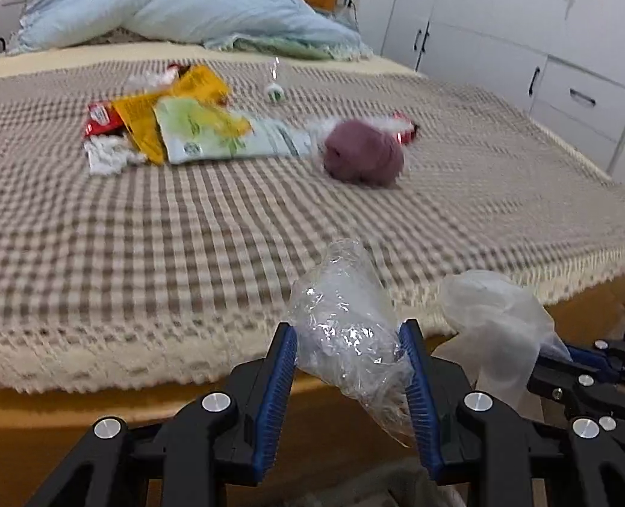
The white plastic glove at column 494, row 317 lies at roughly 13.9cm from the camera.
From the lens, the small bottle at column 274, row 89 is about 52.9cm away.
In this image, the depth of the yellow bag at column 140, row 118 is roughly 31.0cm.
The camera depth at the red wrapper at column 100, row 118 is 33.5cm.
